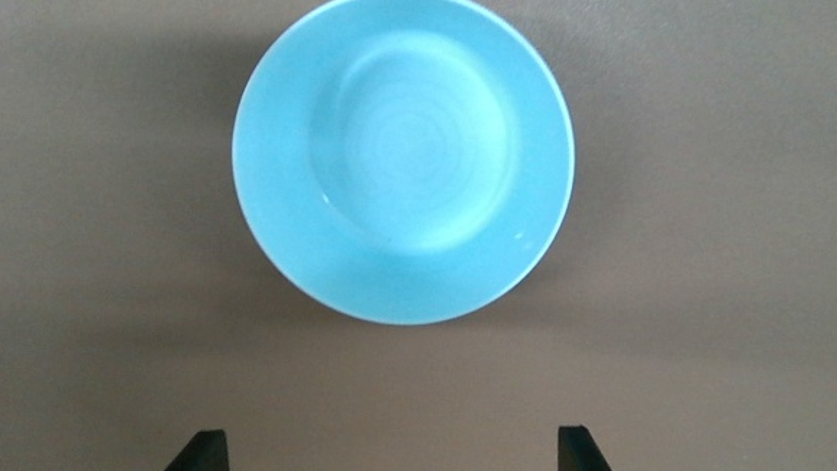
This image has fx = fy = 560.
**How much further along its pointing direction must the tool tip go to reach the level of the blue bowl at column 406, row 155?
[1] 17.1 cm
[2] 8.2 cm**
2

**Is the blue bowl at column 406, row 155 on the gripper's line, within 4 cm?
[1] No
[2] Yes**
1

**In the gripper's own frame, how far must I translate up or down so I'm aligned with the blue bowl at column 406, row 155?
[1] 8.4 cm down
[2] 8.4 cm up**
2

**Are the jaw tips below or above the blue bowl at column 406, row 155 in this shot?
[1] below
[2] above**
1

